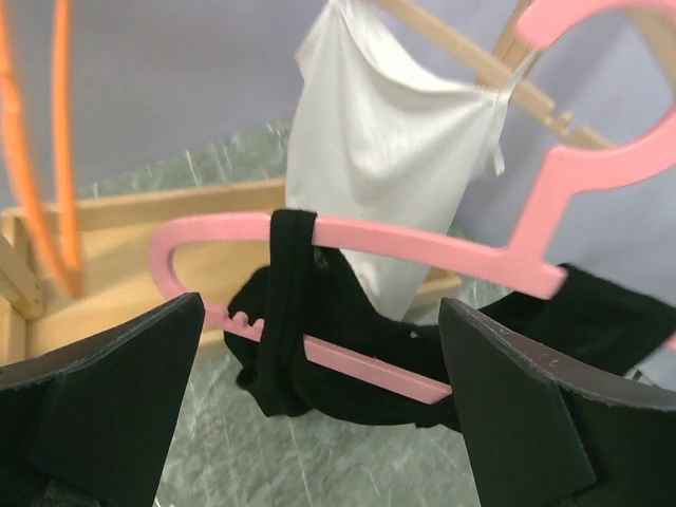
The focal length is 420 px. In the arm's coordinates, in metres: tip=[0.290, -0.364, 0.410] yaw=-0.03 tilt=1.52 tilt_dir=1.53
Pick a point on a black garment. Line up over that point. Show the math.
Black garment: at (599, 322)
Where the gripper would land: (249, 476)
Offset right in the picture ≈ 0.130 m
Offset up in the picture ≈ 0.012 m
Picture right, in the arm's axes = (cos(yaw), sin(yaw)) = (cos(-0.03), sin(-0.03)) = (1.000, -0.030)
Picture up, in the arm's axes = (-sin(yaw), cos(yaw)) = (0.030, 1.000)
Move = offset right · picture right + offset up · picture up = 0.130 · (1.000, -0.030) + 0.012 · (0.030, 1.000) = (0.130, 0.008) m
Goal = tip + move = (0.290, -0.364) + (0.130, 0.008) = (0.420, -0.356) m
Length of the move = √(0.130² + 0.008²) = 0.130 m
Already lined up (within 0.02 m)? 0.130 ≥ 0.02, so no
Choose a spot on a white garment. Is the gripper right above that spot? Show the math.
White garment: at (391, 139)
Where the gripper would land: (249, 476)
Offset right in the picture ≈ 0.088 m
Offset up in the picture ≈ 0.269 m
Picture right, in the arm's axes = (cos(yaw), sin(yaw)) = (cos(-0.03), sin(-0.03)) = (1.000, -0.030)
Picture up, in the arm's axes = (-sin(yaw), cos(yaw)) = (0.030, 1.000)
Move = offset right · picture right + offset up · picture up = 0.088 · (1.000, -0.030) + 0.269 · (0.030, 1.000) = (0.096, 0.266) m
Goal = tip + move = (0.290, -0.364) + (0.096, 0.266) = (0.386, -0.098) m
Length of the move = √(0.096² + 0.266²) = 0.283 m
Lined up (within 0.02 m)? 0.283 ≥ 0.02, so no
